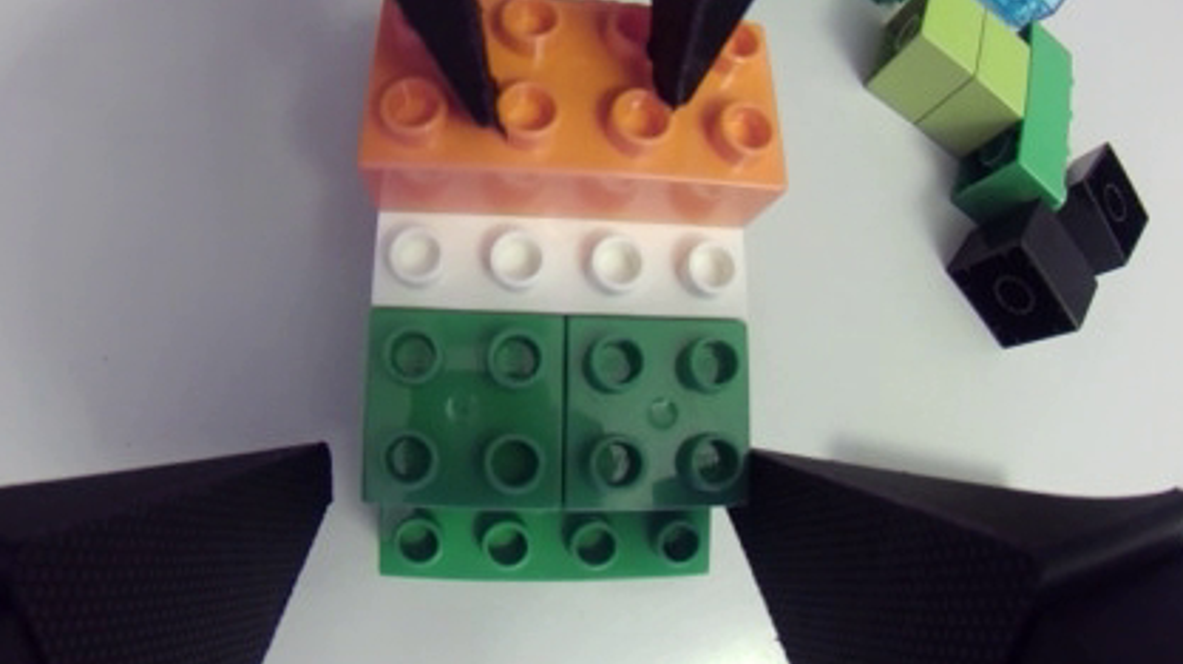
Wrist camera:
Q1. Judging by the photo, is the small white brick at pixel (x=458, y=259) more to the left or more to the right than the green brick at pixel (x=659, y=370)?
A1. Left

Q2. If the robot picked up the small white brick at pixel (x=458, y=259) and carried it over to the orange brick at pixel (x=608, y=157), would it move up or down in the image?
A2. Up

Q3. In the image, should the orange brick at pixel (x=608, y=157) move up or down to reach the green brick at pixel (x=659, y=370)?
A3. Down

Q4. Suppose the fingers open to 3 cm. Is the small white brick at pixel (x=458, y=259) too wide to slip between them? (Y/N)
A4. N

